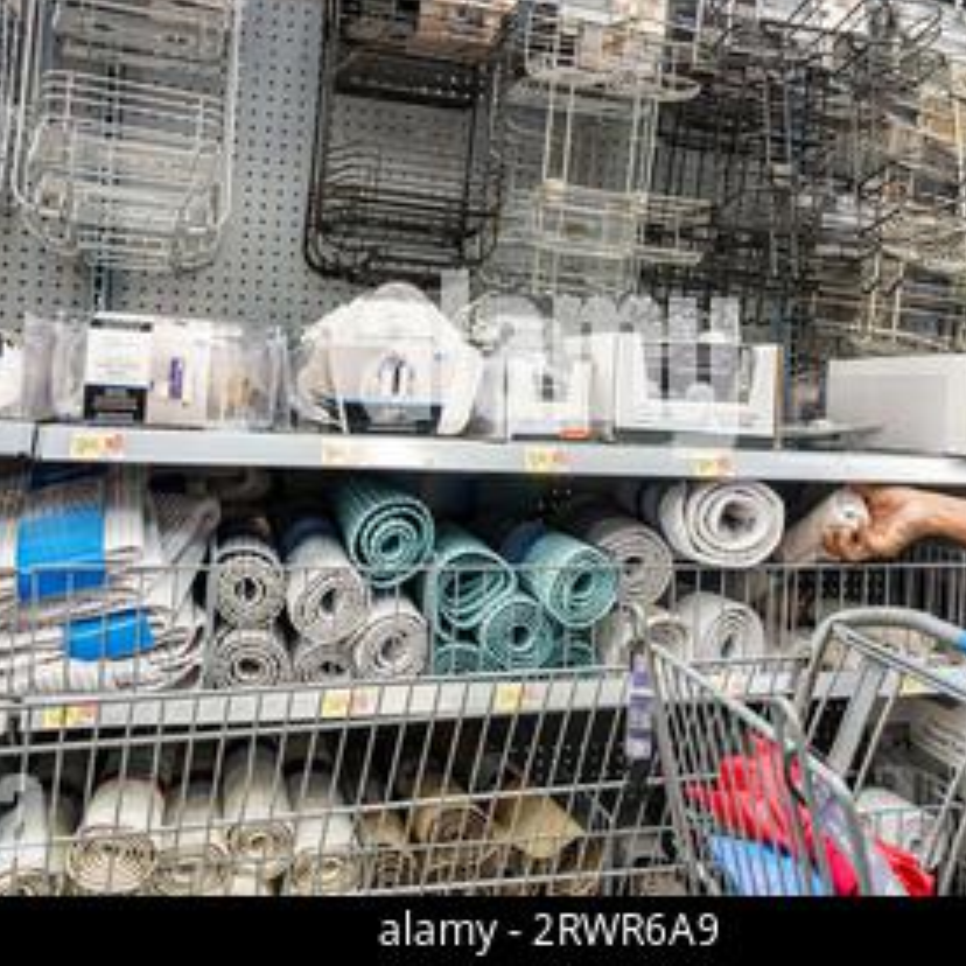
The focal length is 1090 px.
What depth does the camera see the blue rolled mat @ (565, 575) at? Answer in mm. 1242
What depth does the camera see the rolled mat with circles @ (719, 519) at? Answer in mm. 1302
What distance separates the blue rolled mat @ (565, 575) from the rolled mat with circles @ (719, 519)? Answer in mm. 203
